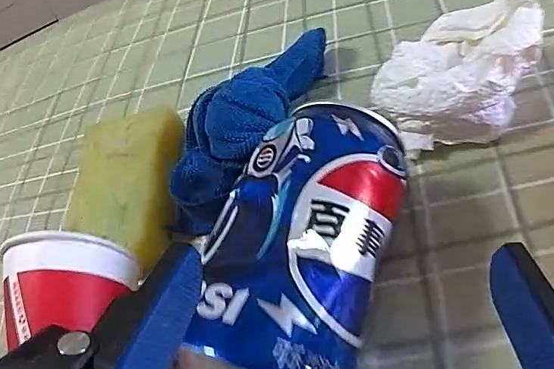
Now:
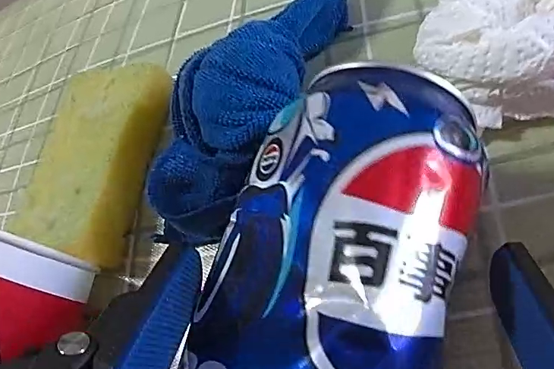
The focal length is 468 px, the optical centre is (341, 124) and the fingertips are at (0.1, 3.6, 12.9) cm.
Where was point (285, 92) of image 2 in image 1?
[274, 119]
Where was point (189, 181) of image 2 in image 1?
[201, 178]
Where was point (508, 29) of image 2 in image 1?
[437, 77]
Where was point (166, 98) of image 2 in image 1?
[182, 128]
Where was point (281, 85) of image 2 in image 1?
[271, 115]
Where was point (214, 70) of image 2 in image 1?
[222, 101]
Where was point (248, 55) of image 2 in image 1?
[247, 92]
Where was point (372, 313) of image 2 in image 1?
[331, 255]
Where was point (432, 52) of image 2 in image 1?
[383, 93]
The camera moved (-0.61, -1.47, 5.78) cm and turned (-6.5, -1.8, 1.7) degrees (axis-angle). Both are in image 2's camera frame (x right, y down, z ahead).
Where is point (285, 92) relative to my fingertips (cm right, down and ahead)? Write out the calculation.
Match in image 1: (274, 119)
Lens distortion: small
Without the rotation = (274, 119) rotated by (6.5, 1.8, -1.7) degrees = (288, 68)
Shift in y = 68 - 92 = -24 px
Pixels from centre = 68 - 124 = -56 px
Depth = (focal length × move down - pixels from centre × move ahead) / shift = (468 × (-1.47) - (-56) × 5.78) / (-24) = (-687.96 - (-323.68)) / (-24) = -364.28 / (-24) = 15.2 cm
Right of the camera = (x - centre x) × depth / focal length = (285 - 341) × 15.2 / 468 = -1.8 cm
Down from the camera = (y - centre y) × depth / focal length = (92 - 124) × 15.2 / 468 = -1.0 cm
Offset = (right, down, depth) - fingertips = (-1.8, -1.0, 15.2) - (0.1, 3.6, 12.9) = (-1.9, -4.6, 2.3) cm
If I closed now, would that point be between the fingertips? no
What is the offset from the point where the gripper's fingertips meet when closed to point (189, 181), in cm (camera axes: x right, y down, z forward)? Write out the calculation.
Match in image 1: (201, 178)
Lens distortion: small
Without the rotation = (201, 178) rotated by (6.5, 1.8, -1.7) degrees = (219, 128)
Shift in y = 128 - 181 = -53 px
Pixels from centre = 128 - 124 = 4 px
Depth = (focal length × move down - pixels from centre × move ahead) / shift = (468 × (-1.47) - 4 × 5.78) / (-53) = (-687.96 - 23.12) / (-53) = -711.08 / (-53) = 13.4 cm
Right of the camera ≈ -4.6 cm
Down from the camera ≈ 1.7 cm
Offset = (right, down, depth) - fingertips = (-4.6, 1.7, 13.4) - (0.1, 3.6, 12.9) = (-4.7, -1.9, 0.5) cm
If I closed now, would that point be between the fingertips? maybe
